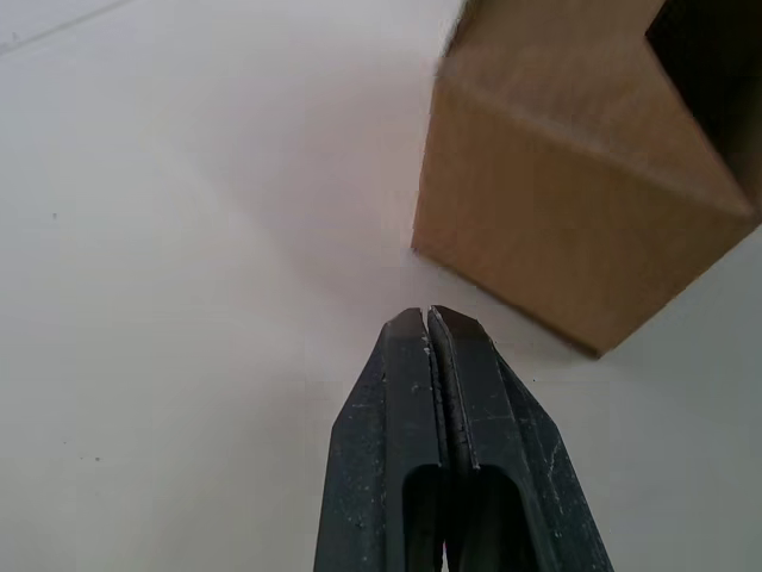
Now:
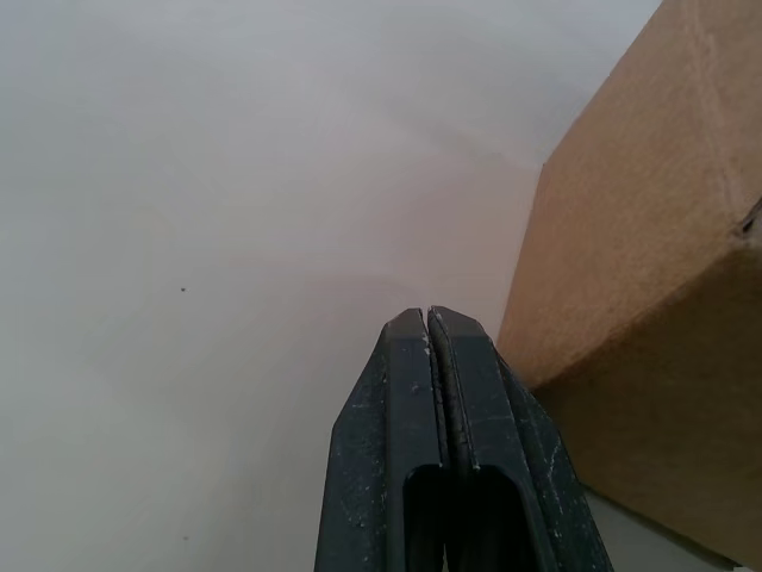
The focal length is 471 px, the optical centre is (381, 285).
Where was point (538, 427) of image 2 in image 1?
on the gripper
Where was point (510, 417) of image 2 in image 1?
on the gripper
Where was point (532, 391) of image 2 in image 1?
on the gripper
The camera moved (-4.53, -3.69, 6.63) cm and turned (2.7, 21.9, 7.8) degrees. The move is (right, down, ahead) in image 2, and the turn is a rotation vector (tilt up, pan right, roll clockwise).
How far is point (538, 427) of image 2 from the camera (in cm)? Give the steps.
In image 1: it moves with the camera, so can't triangulate
Depth by eye ≈ 6.5 cm
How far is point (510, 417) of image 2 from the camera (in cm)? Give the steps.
In image 1: it moves with the camera, so can't triangulate
Depth by eye ≈ 6.2 cm
